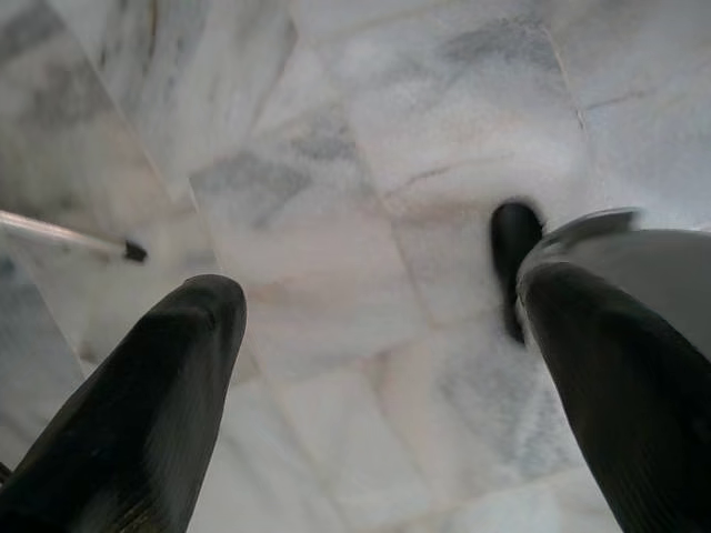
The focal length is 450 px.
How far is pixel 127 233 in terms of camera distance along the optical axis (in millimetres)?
723

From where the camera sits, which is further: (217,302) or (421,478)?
(421,478)

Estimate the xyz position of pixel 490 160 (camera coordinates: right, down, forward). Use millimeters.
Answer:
(172, -141, 597)

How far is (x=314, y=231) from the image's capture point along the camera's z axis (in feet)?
2.141

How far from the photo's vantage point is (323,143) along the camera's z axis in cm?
63.9

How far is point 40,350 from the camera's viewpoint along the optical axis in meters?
0.807

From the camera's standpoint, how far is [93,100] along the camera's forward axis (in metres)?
0.715

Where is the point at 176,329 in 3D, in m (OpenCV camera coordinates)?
(-0.030, 0.010, 0.073)

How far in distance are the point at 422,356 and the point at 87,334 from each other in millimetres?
569

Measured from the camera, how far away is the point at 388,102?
2.023ft

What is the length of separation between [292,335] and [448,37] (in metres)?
0.465

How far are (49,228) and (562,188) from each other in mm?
704

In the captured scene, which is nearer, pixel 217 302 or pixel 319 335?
pixel 217 302

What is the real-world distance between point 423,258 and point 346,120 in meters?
0.220

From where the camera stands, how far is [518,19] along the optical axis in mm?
576

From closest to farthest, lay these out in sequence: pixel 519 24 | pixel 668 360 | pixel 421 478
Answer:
1. pixel 668 360
2. pixel 519 24
3. pixel 421 478

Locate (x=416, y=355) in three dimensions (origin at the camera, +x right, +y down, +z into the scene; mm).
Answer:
(80, 124, 639)

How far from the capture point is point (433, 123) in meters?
0.607

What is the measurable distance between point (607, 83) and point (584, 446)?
0.612 metres

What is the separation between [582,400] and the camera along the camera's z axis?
82 mm

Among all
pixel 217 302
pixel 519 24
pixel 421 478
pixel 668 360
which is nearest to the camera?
pixel 668 360

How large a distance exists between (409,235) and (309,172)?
0.553ft

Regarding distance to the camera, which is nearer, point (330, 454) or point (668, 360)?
point (668, 360)
